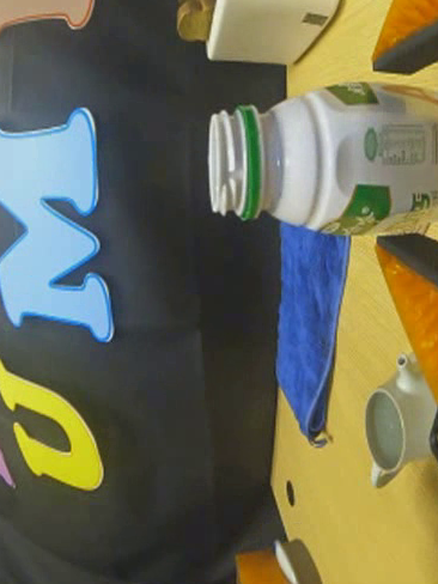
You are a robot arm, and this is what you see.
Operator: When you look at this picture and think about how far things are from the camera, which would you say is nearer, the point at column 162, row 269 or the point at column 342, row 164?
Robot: In the comparison between the point at column 162, row 269 and the point at column 342, row 164, the closer to the camera is the point at column 342, row 164.
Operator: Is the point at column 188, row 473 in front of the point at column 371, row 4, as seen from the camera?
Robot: No.
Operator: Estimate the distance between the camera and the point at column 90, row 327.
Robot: In camera coordinates, the point at column 90, row 327 has a depth of 0.577 m.
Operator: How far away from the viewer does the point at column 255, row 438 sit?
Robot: The camera sees the point at column 255, row 438 at a depth of 0.787 m.
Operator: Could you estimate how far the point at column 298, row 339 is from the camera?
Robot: Seen from the camera, the point at column 298, row 339 lies at a depth of 0.518 m.
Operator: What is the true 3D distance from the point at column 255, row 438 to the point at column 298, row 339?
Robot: Going straight from the point at column 255, row 438 to the point at column 298, row 339 covers 0.391 m.
